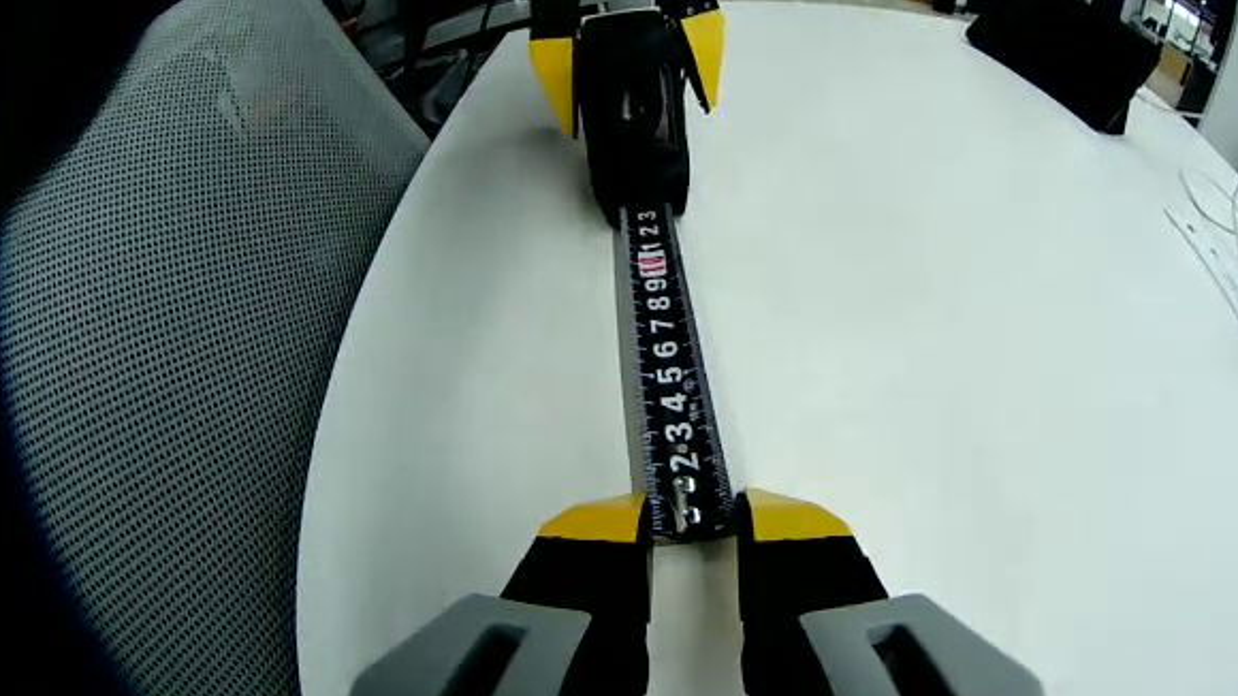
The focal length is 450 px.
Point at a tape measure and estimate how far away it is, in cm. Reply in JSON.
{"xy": [690, 494], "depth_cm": 11.8}
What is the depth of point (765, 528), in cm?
8.4
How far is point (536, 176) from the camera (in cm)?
24.1
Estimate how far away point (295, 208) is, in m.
0.18
